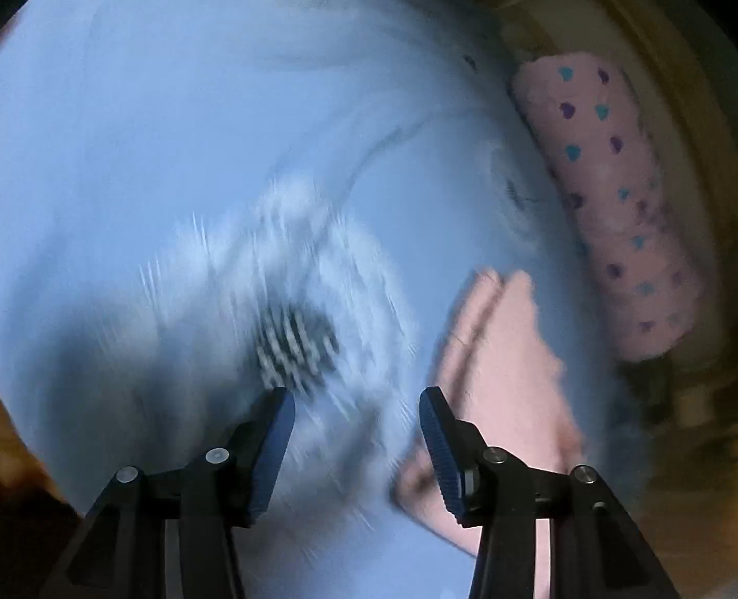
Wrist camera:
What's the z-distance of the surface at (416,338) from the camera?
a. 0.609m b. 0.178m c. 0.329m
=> b
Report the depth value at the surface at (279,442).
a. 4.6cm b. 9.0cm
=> b
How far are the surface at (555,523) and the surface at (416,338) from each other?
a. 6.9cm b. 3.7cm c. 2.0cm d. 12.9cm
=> d
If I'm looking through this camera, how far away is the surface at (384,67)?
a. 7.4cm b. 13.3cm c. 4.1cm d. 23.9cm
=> d
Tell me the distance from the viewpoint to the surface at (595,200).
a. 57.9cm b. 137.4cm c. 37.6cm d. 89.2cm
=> a
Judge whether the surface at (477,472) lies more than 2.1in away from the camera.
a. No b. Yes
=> b
